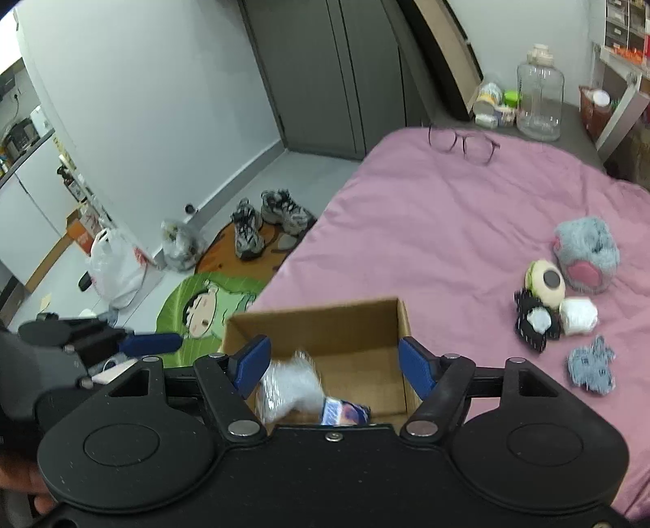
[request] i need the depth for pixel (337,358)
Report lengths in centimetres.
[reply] 30.7 cm.
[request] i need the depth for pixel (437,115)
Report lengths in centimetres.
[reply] 62.7 cm.
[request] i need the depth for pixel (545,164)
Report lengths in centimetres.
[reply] 42.4 cm.
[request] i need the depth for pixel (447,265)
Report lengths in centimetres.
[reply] 35.4 cm.
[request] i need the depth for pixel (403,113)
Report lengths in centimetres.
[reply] 107.7 cm.
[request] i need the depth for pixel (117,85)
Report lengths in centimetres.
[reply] 71.8 cm.
